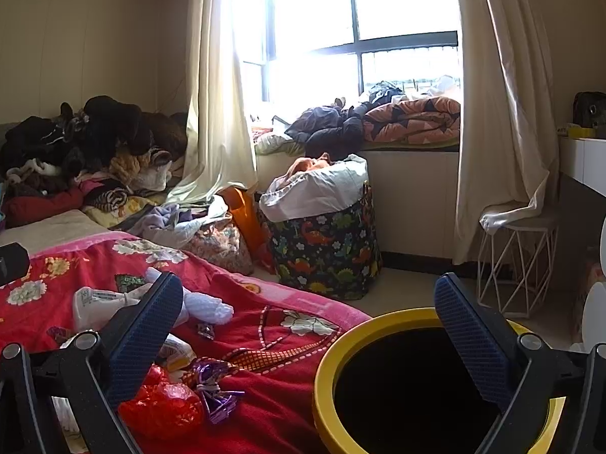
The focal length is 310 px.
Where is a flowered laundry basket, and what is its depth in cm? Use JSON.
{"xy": [329, 255], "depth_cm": 131.2}
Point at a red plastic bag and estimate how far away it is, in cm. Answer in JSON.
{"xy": [164, 410], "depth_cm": 18.7}
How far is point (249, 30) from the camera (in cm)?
255.7
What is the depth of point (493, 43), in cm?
101.7
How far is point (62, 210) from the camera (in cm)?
128.6
